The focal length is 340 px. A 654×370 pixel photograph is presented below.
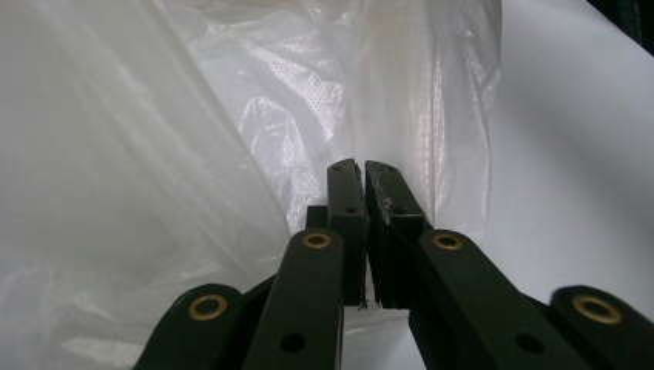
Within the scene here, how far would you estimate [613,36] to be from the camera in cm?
25.5

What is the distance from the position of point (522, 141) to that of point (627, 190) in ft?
0.229

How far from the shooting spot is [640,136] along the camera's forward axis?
207 millimetres

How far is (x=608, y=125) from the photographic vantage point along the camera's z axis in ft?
0.656

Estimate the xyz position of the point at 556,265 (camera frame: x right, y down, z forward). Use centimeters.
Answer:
(9.5, 3.4, 13.8)

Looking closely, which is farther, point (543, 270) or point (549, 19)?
point (549, 19)

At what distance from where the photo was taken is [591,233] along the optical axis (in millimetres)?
154

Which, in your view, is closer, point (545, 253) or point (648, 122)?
point (545, 253)

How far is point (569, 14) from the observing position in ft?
0.804

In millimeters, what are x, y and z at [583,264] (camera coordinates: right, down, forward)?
(111, 34, 144)

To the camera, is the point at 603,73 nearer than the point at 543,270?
No

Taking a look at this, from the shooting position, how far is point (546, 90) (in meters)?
0.192

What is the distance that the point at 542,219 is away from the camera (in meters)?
0.146

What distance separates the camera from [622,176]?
7.15 inches

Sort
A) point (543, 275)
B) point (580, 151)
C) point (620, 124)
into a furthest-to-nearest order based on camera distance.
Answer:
point (620, 124)
point (580, 151)
point (543, 275)

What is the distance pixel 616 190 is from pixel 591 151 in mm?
23

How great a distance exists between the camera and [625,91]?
0.225 m

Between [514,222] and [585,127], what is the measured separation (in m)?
0.098

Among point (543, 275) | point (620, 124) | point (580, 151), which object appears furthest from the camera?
point (620, 124)

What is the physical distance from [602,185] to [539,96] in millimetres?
57

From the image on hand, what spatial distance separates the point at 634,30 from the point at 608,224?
0.712 feet

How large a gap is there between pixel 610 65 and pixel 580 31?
0.105 feet

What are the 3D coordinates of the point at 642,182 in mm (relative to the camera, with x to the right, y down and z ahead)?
(176, -1, 186)
